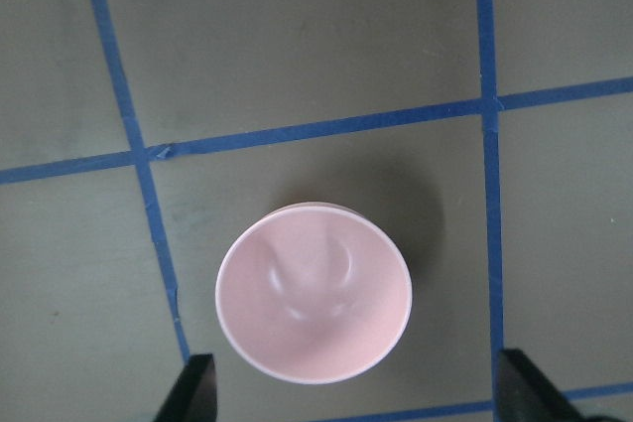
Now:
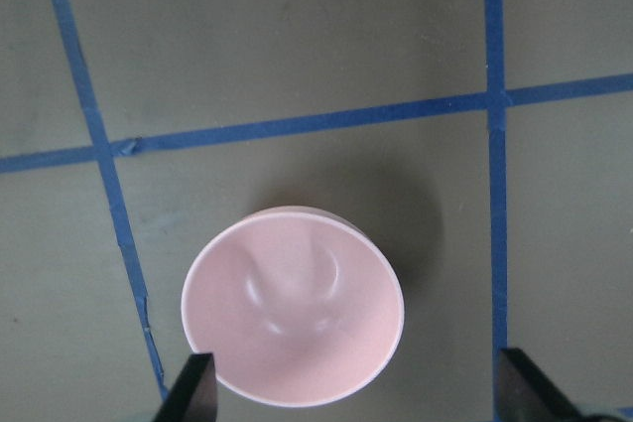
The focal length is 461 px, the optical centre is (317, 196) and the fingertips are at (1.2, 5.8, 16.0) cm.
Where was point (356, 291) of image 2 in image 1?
[367, 279]
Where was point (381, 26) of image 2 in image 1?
[388, 42]
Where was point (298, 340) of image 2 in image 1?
[315, 324]
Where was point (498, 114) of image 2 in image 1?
[491, 118]
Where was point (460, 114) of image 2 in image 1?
[458, 118]
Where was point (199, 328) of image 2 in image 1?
[230, 315]
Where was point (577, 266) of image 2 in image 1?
[565, 255]
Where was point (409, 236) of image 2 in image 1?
[414, 229]
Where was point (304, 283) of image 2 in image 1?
[320, 272]
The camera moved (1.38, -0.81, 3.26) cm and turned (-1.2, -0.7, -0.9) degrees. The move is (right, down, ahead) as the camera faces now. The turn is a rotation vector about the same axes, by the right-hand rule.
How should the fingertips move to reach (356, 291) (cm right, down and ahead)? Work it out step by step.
Same point in image 1: (367, 279)
Lens distortion: small
Corrected for the turn = (367, 279) rotated by (1.2, 0.7, 0.9) degrees = (371, 270)
Parallax in y = 270 - 291 = -21 px
Pixels from centre = 270 - 196 = 74 px
Depth = (focal length * move down - pixels from centre * move ahead) / parallax = (461 * (-0.81) - 74 * 3.26) / (-21) = (-373.41 - 241.24) / (-21) = -614.65 / (-21) = 29.3 cm
Right of the camera = (x - centre x) * depth / focal length = (356 - 317) * 29.3 / 461 = 2.5 cm
Down from the camera = (y - centre y) * depth / focal length = (291 - 196) * 29.3 / 461 = 6.0 cm
From the fingertips = (right, down, depth) - fingertips = (2.5, 6.0, 29.3) - (1.2, 5.8, 16.0) = (1.3, 0.2, 13.3) cm
Between the fingers? no
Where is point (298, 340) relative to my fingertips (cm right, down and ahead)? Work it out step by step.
Same point in image 1: (315, 324)
Lens distortion: small
Corrected for the turn = (315, 324) rotated by (1.2, 0.7, 0.9) degrees = (319, 314)
Parallax in y = 314 - 340 = -26 px
Pixels from centre = 314 - 196 = 118 px
Depth = (focal length * move down - pixels from centre * move ahead) / parallax = (461 * (-0.81) - 118 * 3.26) / (-26) = (-373.41 - 384.68) / (-26) = -758.09 / (-26) = 29.2 cm
Right of the camera = (x - centre x) * depth / focal length = (298 - 317) * 29.2 / 461 = -1.2 cm
Down from the camera = (y - centre y) * depth / focal length = (340 - 196) * 29.2 / 461 = 9.1 cm
From the fingertips = (right, down, depth) - fingertips = (-1.2, 9.1, 29.2) - (1.2, 5.8, 16.0) = (-2.4, 3.3, 13.2) cm
Between the fingers? no
